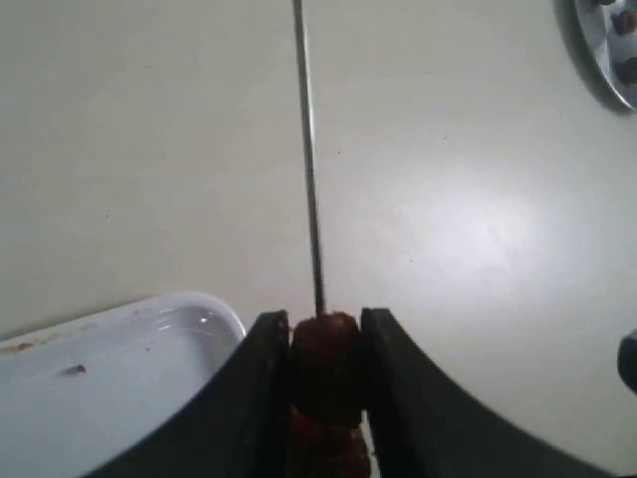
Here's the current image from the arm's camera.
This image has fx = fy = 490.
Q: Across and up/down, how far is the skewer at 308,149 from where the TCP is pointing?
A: Left: 0.3 inches, up: 0.3 inches
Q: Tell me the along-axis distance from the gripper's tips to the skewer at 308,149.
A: 7.2 inches
